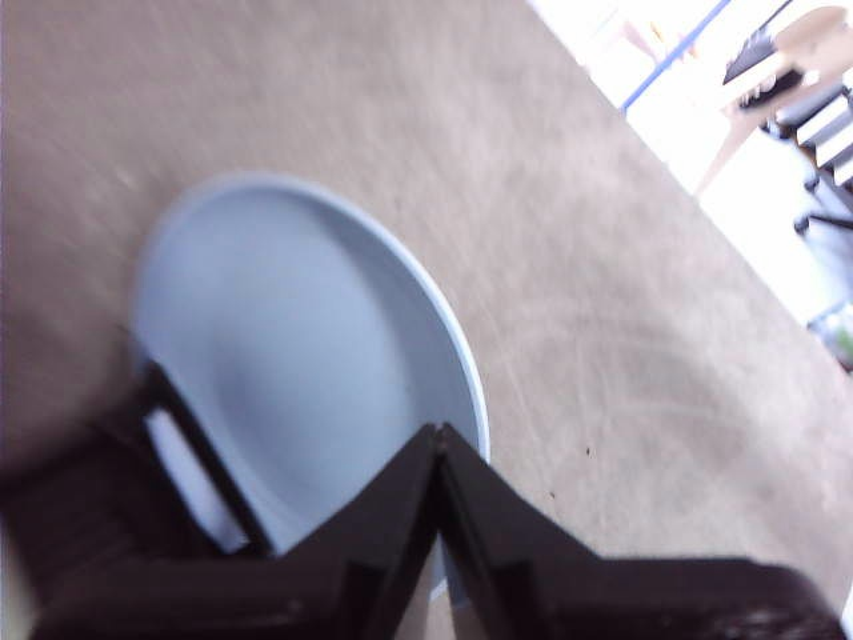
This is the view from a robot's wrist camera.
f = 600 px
Operator: Which is nearer to the fingertips of the gripper, the rack located at column 80, row 495 or the blue plate located at column 295, row 335?
[1] the blue plate
[2] the rack
Robot: 1
